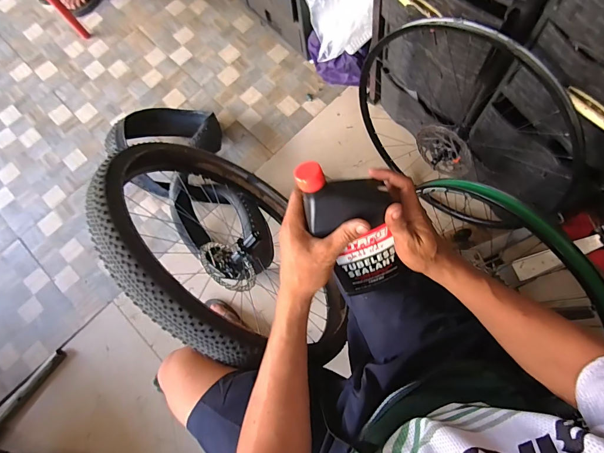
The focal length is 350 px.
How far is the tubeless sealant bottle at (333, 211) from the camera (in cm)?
46.7
